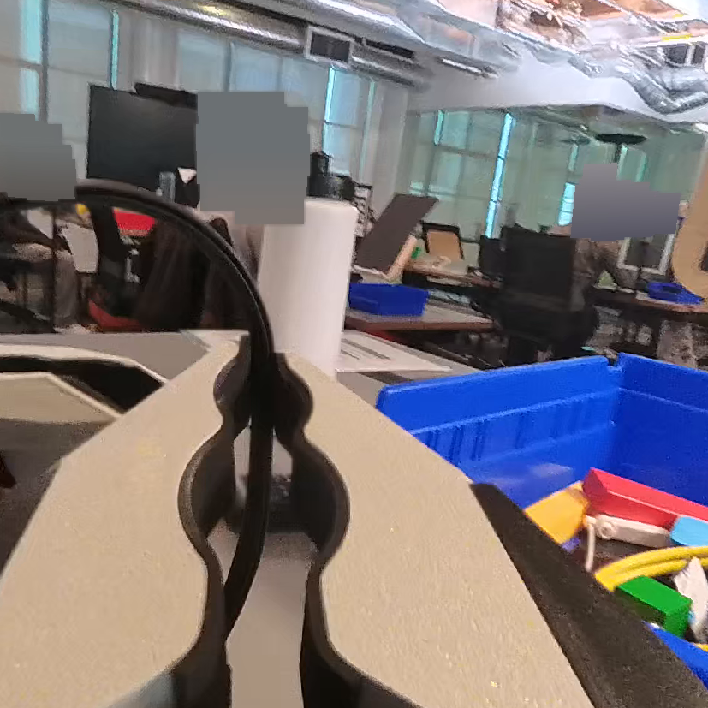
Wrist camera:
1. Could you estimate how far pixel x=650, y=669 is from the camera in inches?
around 2.9 in
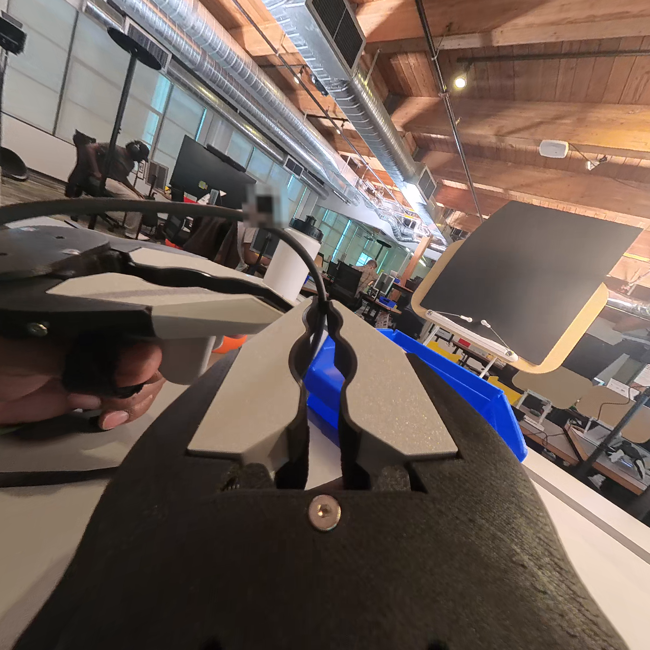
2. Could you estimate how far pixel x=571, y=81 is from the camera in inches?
around 100.3 in
